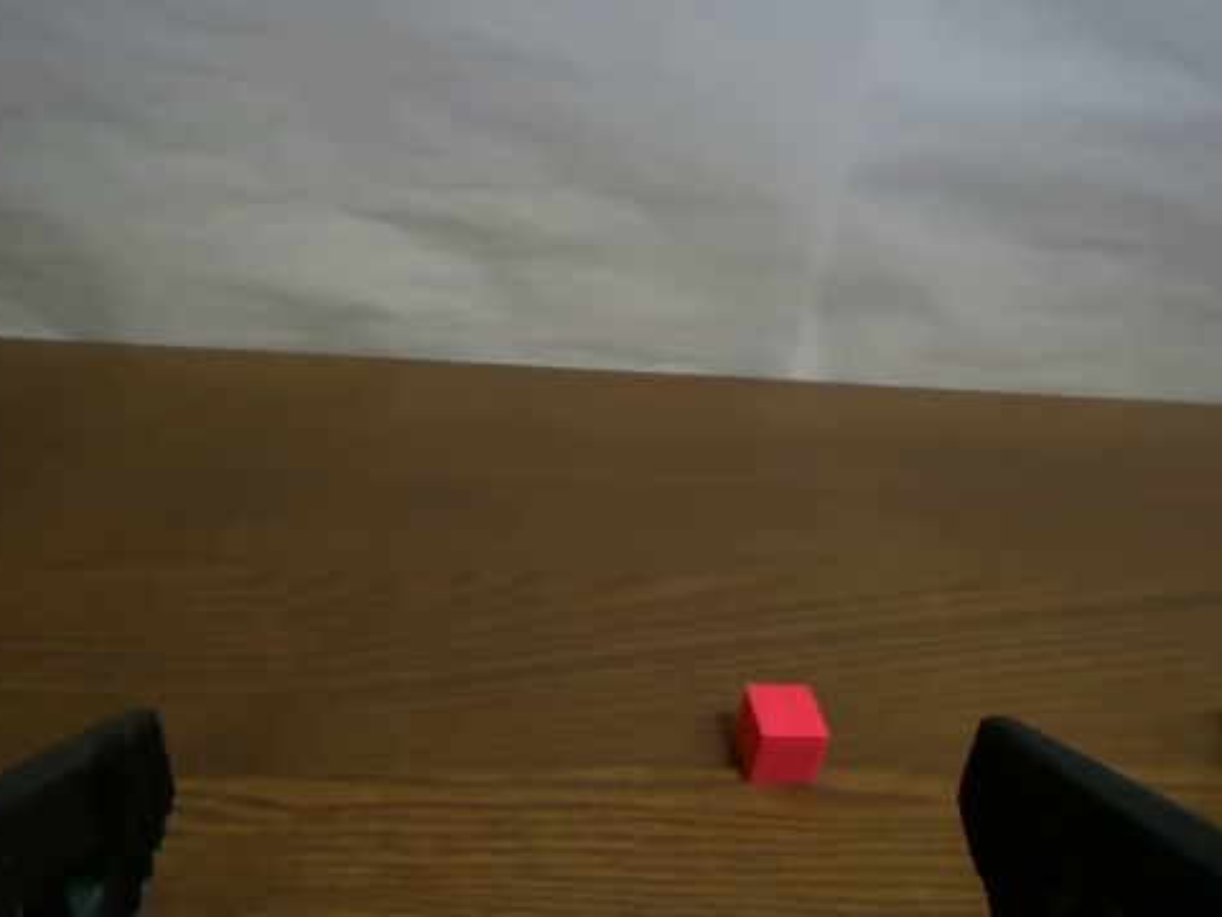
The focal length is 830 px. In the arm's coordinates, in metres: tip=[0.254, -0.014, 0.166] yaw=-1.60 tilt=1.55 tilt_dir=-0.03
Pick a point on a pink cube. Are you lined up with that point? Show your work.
Pink cube: at (782, 729)
Going straight down, the gripper lands: below the picture
Offset right in the picture ≈ 0.088 m
Offset up in the picture ≈ 0.159 m
Picture right, in the arm's axes = (cos(yaw), sin(yaw)) = (cos(-1.60), sin(-1.60)) = (-0.029, -1.000)
Picture up, in the arm's axes = (-sin(yaw), cos(yaw)) = (1.000, -0.029)
Move = offset right * picture right + offset up * picture up = 0.088 * (-0.029, -1.000) + 0.159 * (1.000, -0.029) = (0.156, -0.093) m
New position = tip + move = (0.254, -0.014) + (0.156, -0.093) = (0.410, -0.107) m
Length of the move = sqrt(0.156^2 + (-0.093)^2) = 0.182 m
Lined up (within 0.02 m)? 0.182 >= 0.02, so no
